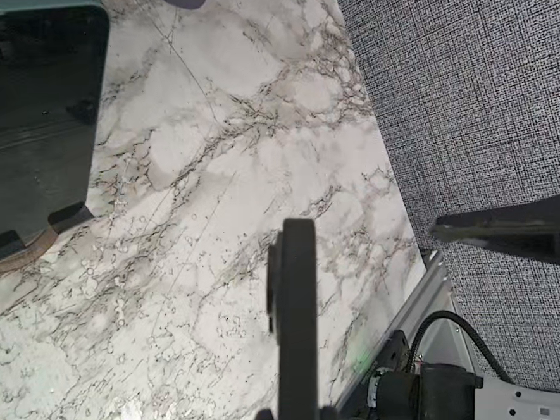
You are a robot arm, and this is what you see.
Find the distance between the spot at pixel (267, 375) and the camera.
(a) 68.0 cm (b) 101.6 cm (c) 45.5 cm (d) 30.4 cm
(c) 45.5 cm
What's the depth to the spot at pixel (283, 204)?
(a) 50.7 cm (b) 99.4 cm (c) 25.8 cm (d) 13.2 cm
(a) 50.7 cm
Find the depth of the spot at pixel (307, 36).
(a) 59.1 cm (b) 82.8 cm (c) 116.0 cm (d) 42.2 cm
(a) 59.1 cm
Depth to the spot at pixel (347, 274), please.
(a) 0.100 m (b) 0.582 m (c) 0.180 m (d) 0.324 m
(b) 0.582 m
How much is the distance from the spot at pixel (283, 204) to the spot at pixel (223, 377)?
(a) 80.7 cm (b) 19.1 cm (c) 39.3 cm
(b) 19.1 cm
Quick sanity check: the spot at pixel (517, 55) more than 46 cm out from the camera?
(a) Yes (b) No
(a) Yes
